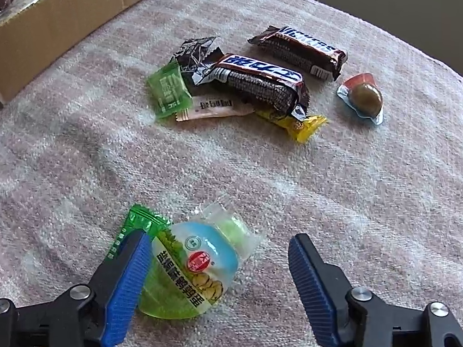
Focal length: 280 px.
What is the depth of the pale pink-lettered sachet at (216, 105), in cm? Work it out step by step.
Physical size ≈ 4.3 cm
Edge pixels: (185, 108), (250, 102)
Apparent size = √((250 - 185)² + (108 - 102)²) = 65 px
Depth = focal length × physical size / apparent size = 280 × 4.3 / 65 = 18.5 cm
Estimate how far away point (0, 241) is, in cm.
12.8
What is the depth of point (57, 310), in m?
0.06
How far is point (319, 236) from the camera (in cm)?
14.2
